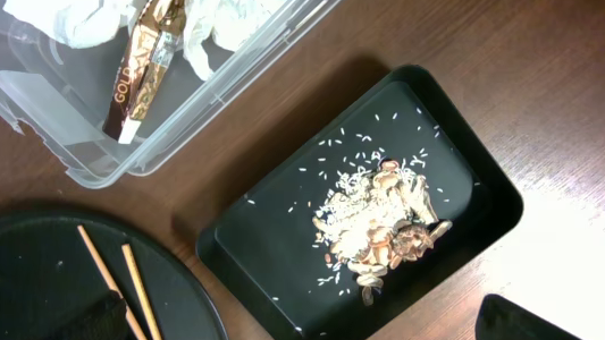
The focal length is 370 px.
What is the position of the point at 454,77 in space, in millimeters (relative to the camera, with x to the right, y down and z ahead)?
(151, -92, 368)

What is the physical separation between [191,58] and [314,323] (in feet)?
0.976

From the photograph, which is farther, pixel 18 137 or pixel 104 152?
pixel 18 137

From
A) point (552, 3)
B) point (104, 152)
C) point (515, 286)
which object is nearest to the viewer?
point (104, 152)

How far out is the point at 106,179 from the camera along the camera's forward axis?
269 mm

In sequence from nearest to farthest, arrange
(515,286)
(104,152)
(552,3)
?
(104,152)
(552,3)
(515,286)

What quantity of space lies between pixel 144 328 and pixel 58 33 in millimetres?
305

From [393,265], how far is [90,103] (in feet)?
1.131

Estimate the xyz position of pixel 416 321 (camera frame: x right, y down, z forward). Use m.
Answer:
(0.124, 0.166, 0.399)

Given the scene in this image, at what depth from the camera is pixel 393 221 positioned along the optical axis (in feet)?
1.227

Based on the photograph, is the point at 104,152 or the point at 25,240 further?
the point at 25,240

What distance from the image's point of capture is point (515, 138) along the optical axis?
37.6 centimetres

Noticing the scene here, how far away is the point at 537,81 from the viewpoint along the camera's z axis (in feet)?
1.210

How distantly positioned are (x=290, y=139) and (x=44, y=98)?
0.719ft

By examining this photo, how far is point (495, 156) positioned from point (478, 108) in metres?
0.053

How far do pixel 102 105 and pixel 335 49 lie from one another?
23.6 cm

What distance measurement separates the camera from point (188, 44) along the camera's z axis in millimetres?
320

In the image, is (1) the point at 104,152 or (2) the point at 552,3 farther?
(2) the point at 552,3

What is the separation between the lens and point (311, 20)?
35.9 centimetres

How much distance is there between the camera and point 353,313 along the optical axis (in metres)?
0.391

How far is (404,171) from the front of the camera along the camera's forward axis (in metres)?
0.373

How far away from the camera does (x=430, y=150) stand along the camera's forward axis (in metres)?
0.372

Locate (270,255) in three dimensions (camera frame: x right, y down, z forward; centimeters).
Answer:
(-3.4, 9.0, 38.7)
